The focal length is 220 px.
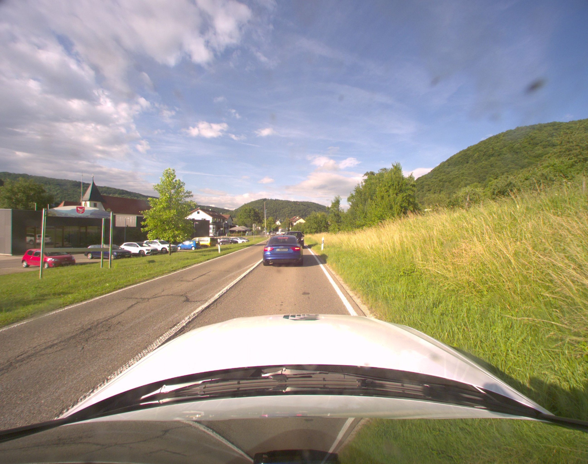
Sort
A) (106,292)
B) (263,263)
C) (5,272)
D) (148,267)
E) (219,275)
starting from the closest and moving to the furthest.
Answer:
(106,292) < (219,275) < (263,263) < (148,267) < (5,272)

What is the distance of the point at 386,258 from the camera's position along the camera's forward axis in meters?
8.45

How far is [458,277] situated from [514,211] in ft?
16.4

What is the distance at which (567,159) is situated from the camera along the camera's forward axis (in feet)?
117

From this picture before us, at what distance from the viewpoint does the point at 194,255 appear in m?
17.9

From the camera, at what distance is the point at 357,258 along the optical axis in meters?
9.84

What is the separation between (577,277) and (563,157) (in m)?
53.2

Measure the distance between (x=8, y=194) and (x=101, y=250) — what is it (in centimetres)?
6951

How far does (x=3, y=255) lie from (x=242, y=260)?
105 ft

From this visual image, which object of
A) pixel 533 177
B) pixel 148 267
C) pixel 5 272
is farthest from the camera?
pixel 533 177

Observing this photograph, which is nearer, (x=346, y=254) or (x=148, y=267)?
(x=346, y=254)

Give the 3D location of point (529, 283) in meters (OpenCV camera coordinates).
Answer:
(3.71, 0.84, 3.54)

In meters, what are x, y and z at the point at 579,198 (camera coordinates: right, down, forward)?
(7.51, -0.84, 5.86)

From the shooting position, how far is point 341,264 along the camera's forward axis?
9.14m

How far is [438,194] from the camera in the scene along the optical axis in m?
54.1

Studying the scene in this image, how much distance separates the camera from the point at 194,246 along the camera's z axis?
3440 cm

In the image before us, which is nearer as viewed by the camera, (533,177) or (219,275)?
(219,275)

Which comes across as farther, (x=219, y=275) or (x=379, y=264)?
(x=379, y=264)

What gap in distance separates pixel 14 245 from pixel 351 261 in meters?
36.4

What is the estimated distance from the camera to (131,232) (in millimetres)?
35252

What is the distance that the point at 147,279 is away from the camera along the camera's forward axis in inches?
294

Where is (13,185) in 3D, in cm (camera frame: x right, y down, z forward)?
(-6687, -1051, 5169)

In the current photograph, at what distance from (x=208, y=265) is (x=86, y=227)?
107ft
